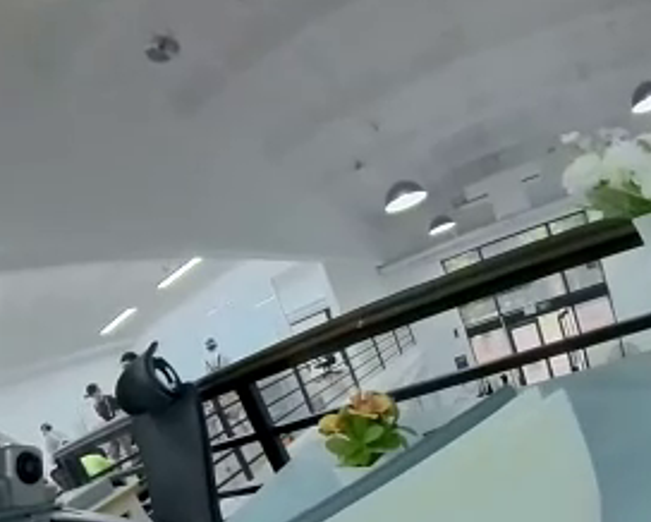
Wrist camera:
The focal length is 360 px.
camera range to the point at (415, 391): 0.8 m
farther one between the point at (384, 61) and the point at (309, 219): the point at (309, 219)
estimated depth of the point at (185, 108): 3.4 m
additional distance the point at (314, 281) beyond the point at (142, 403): 4.9 m
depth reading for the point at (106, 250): 2.7 m
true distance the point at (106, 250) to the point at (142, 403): 2.1 m
